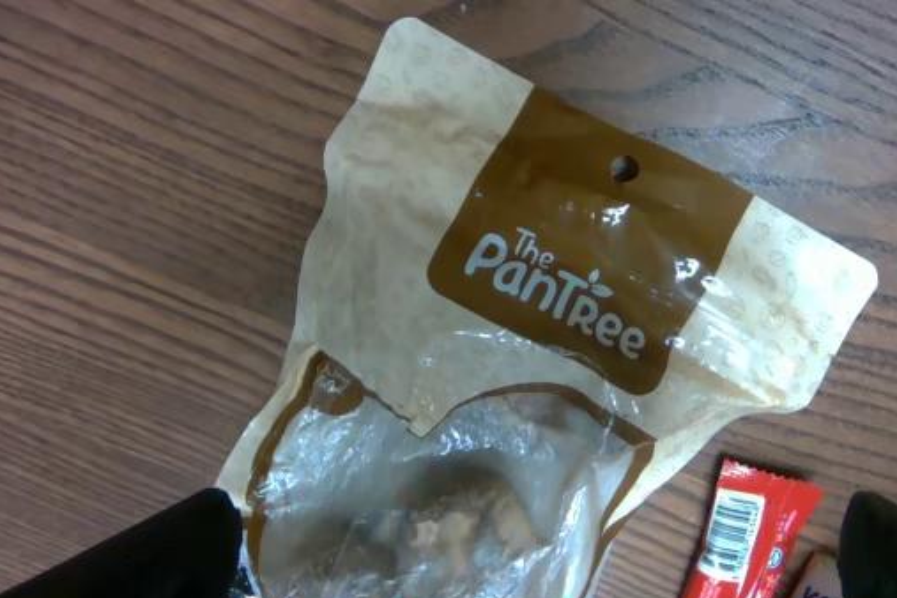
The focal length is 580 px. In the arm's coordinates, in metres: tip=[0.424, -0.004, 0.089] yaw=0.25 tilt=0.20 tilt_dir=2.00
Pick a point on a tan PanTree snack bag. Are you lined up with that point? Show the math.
Tan PanTree snack bag: at (568, 303)
Spot straight below the gripper: (537, 380)
Error right in the image ≈ 0.009 m
Error up in the image ≈ 0.022 m
Image right, in the arm's axes = (cos(yaw), sin(yaw)) = (cos(0.25), sin(0.25)) = (0.969, 0.247)
Image up, in the arm's axes = (-sin(yaw), cos(yaw)) = (-0.247, 0.969)
Move = error right × image right + error up × image up = 0.009 × (0.969, 0.247) + 0.022 × (-0.247, 0.969) = (0.003, 0.024) m
New position = tip + move = (0.424, -0.004) + (0.003, 0.024) = (0.427, 0.020) m
Distance to move = √(0.003² + 0.024²) = 0.024 m
Lined up (within 0.02 m)? 0.024 ≥ 0.02, so no
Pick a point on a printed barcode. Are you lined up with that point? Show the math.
Printed barcode: at (736, 513)
Spot straight below the gripper: (537, 380)
Error right in the image ≈ 0.066 m
Error up in the image ≈ -0.053 m
Image right, in the arm's axes = (cos(yaw), sin(yaw)) = (cos(0.25), sin(0.25)) = (0.969, 0.247)
Image up, in the arm's axes = (-sin(yaw), cos(yaw)) = (-0.247, 0.969)
Move = error right × image right + error up × image up = 0.066 × (0.969, 0.247) + (-0.053) × (-0.247, 0.969) = (0.077, -0.035) m
New position = tip + move = (0.424, -0.004) + (0.077, -0.035) = (0.501, -0.039) m
Distance to move = √(0.077² + (-0.035)²) = 0.085 m
Lined up (within 0.02 m)? 0.085 ≥ 0.02, so no
